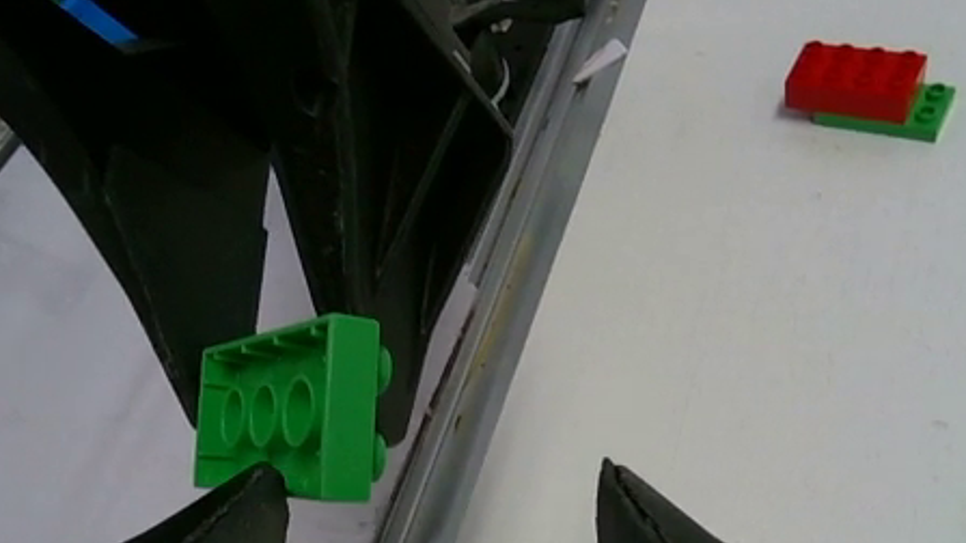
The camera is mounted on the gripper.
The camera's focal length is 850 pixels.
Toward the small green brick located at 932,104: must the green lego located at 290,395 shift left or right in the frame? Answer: Right.
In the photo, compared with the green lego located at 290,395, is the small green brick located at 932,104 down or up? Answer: Up.
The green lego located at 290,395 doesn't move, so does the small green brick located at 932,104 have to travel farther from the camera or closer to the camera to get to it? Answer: Closer.
